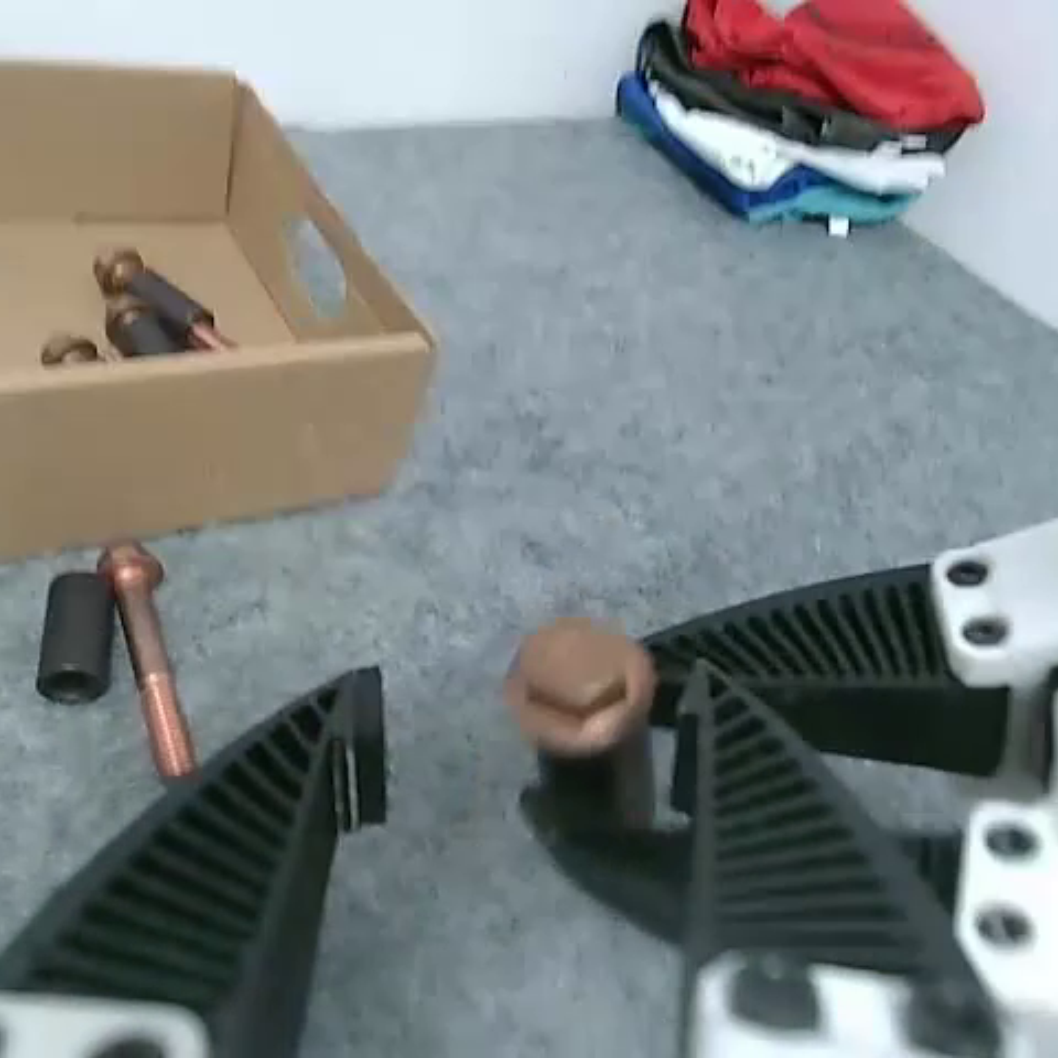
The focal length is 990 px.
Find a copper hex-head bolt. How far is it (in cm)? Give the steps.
Position in the image: (578, 688)
Edges: (516, 719), (646, 721)
Size in pixels = √((646 − 516)² + (721 − 719)²) = 130 px
Physical size ≈ 1.8 cm
Distance from the camera = focal length × physical size / size in pixels = 990 × 1.8 / 130 = 13.7 cm
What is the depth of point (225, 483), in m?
0.319
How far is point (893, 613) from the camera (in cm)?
14.9
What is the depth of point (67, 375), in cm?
26.4
